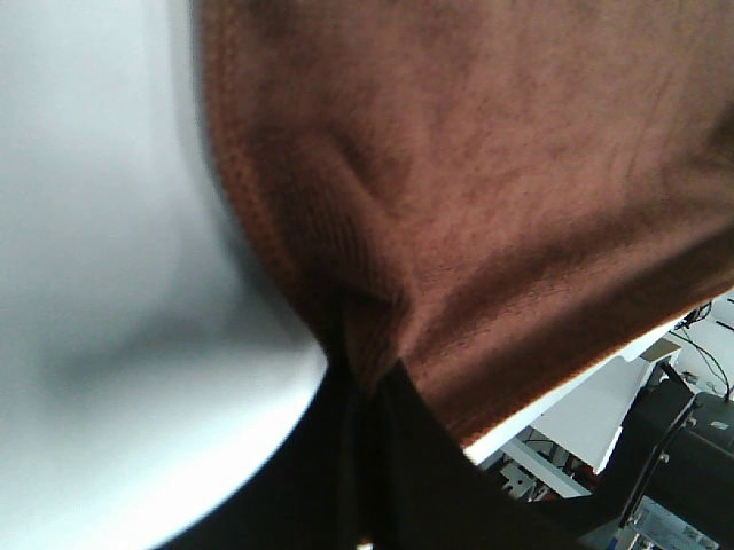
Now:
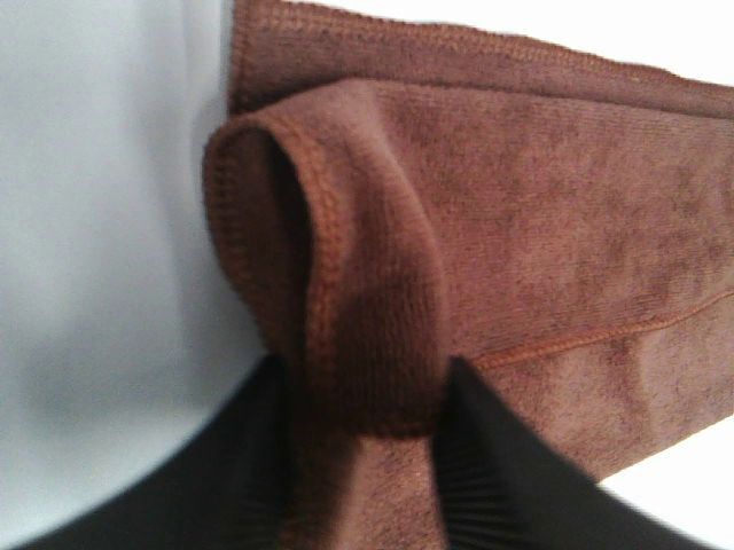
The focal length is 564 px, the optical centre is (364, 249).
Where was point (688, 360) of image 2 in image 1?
out of view
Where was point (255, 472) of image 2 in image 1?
on the gripper
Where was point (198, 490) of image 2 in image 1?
on the gripper
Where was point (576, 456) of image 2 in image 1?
on the gripper
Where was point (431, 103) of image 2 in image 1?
out of view
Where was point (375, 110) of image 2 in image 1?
out of view
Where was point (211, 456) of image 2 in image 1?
on the gripper
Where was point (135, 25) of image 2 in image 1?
out of view
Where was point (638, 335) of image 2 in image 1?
out of view
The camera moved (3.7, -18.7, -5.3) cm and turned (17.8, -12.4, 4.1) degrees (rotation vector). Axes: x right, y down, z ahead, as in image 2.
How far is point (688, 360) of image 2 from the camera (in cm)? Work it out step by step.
In image 1: out of view, so can't triangulate
Estimated depth: about 21.7 cm
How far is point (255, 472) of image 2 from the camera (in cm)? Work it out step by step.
In image 1: it moves with the camera, so can't triangulate
Estimated depth: about 9.7 cm
